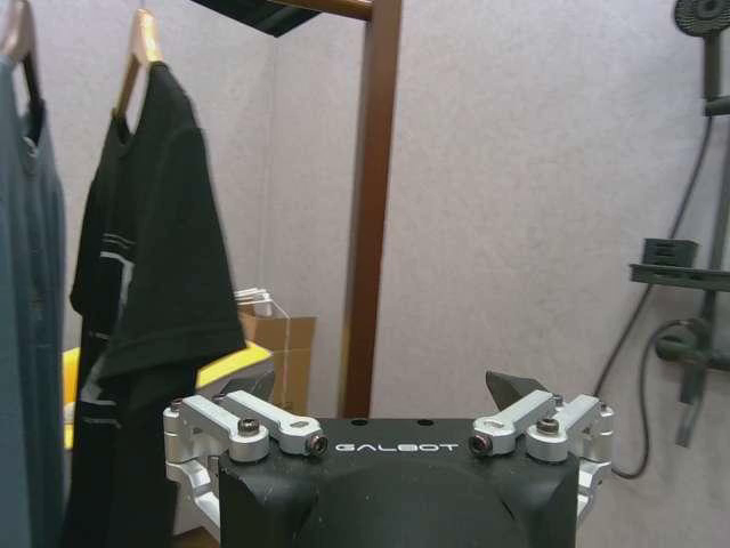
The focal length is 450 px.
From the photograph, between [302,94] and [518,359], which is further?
[302,94]

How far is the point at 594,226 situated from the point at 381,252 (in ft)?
2.83

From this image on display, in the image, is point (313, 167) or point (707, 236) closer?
point (707, 236)

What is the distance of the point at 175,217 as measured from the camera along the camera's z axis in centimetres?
35.6

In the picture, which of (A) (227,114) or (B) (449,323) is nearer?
(B) (449,323)

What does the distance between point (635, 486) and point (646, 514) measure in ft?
0.20

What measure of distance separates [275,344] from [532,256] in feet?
3.72

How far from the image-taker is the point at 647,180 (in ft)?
3.56

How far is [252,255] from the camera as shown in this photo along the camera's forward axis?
241.5 centimetres

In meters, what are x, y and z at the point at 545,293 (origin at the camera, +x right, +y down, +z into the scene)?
(0.532, 0.049, 1.274)

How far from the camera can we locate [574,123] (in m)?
1.22

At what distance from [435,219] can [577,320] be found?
0.59 metres

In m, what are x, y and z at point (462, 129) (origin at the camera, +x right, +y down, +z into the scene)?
(0.346, -0.496, 1.500)

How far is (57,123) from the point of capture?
1833 mm

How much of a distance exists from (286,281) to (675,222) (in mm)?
1672

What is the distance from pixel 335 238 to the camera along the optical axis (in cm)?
199.4

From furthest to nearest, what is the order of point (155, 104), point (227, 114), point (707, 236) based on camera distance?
point (227, 114)
point (707, 236)
point (155, 104)

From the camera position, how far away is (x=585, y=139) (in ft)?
3.93

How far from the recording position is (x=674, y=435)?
1032 mm

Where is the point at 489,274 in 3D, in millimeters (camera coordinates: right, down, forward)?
(411, -7, 1411)

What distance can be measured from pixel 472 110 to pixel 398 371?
3.166 feet

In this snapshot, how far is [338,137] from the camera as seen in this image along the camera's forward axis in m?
2.00

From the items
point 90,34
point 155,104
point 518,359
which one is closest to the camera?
point 155,104
